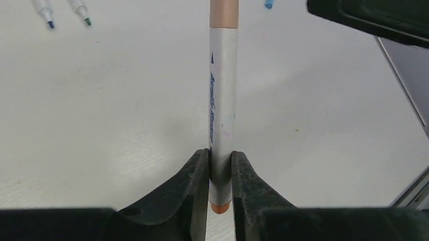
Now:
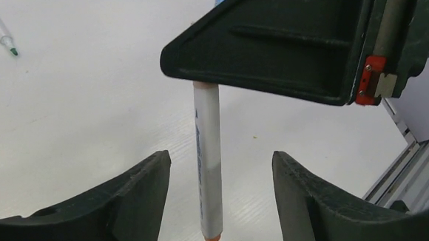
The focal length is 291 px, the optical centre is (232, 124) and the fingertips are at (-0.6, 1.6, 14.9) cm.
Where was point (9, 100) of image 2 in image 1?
[81, 66]
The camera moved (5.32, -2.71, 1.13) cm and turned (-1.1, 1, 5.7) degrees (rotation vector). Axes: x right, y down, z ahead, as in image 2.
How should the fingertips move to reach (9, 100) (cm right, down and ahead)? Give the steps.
Match in image 1: (81, 66)
Lens distortion: small
Corrected for the turn = (81, 66) rotated by (1.1, -1, -5.7) degrees = (69, 75)
Disparity in x = 69 - 9 = 60 px
Pixels from centre = 69 - 232 = -163 px
Depth = (focal length · move right - pixels from centre · move ahead) / disparity = (291 · 5.32 - (-163) · 1.13) / 60 = (1548.12 - (-184.19)) / 60 = 1732.31 / 60 = 28.9 cm
Right of the camera ≈ -22.5 cm
Down from the camera ≈ -2.5 cm
Offset = (right, down, depth) - fingertips = (-22.5, -2.5, 28.9) - (-0.6, 1.6, 14.9) = (-21.9, -4.1, 14.0) cm
Would the fingertips close on that exact spot? no
